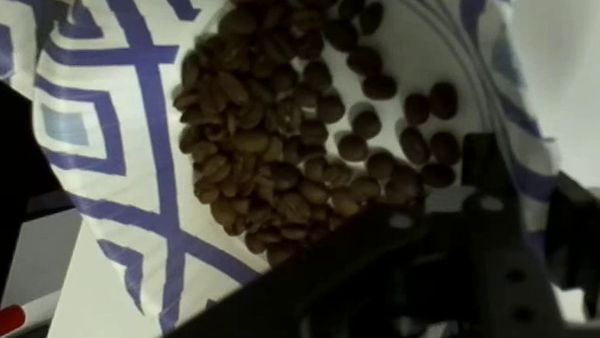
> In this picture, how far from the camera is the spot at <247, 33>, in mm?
192 mm
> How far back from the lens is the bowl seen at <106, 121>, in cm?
20.6 cm
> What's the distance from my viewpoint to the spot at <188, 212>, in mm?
217 mm
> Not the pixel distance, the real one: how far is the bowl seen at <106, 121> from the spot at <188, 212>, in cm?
3.9 cm
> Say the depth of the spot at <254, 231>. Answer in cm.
21.2 cm
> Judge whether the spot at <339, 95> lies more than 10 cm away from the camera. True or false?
true
